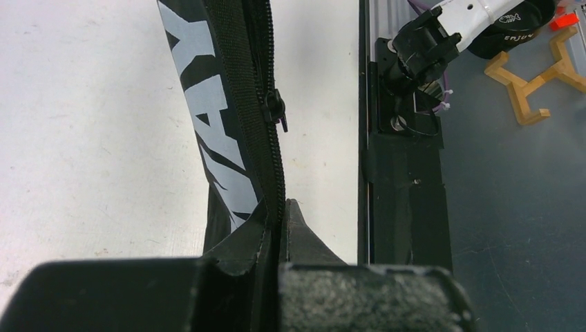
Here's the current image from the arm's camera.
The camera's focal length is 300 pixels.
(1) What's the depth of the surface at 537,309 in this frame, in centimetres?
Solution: 47.9
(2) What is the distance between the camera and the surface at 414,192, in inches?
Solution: 19.5
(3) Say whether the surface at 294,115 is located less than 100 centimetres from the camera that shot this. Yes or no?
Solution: yes
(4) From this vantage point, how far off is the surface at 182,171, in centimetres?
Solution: 43.1
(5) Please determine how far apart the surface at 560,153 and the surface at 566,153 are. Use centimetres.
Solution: 1.4
